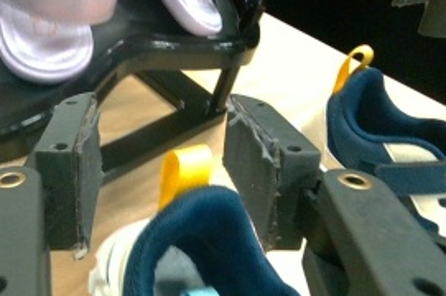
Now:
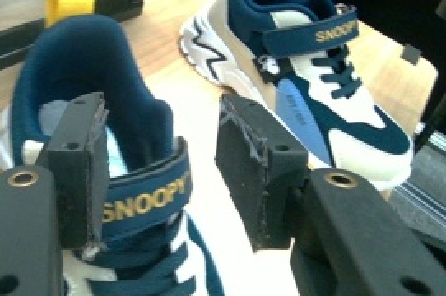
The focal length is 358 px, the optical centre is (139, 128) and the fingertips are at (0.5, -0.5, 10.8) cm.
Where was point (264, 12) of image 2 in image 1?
[375, 142]
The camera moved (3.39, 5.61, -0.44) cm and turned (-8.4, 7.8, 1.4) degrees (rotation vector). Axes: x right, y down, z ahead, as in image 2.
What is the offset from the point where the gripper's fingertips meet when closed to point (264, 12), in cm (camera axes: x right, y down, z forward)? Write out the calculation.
Match in image 1: (375, 142)
Lens distortion: small
Corrected for the turn = (375, 142) rotated by (8.4, -7.8, -1.4) degrees = (311, 85)
Parallax in y = 85 - 12 = 73 px
Pixels from centre = 85 - 128 = -43 px
Depth = (focal length * move down - pixels from centre * move ahead) / parallax = (358 * 5.61 - (-43) * (-0.44)) / 73 = (2008.38 - 18.92) / 73 = 1989.46 / 73 = 27.3 cm
Right of the camera = (x - centre x) * depth / focal length = (264 - 139) * 27.3 / 358 = 9.5 cm
Down from the camera = (y - centre y) * depth / focal length = (12 - 128) * 27.3 / 358 = -8.8 cm
From the fingertips = (right, down, depth) - fingertips = (9.5, -8.8, 27.3) - (0.5, -0.5, 10.8) = (9.0, -8.3, 16.5) cm
Is that point where the fingertips would close? no
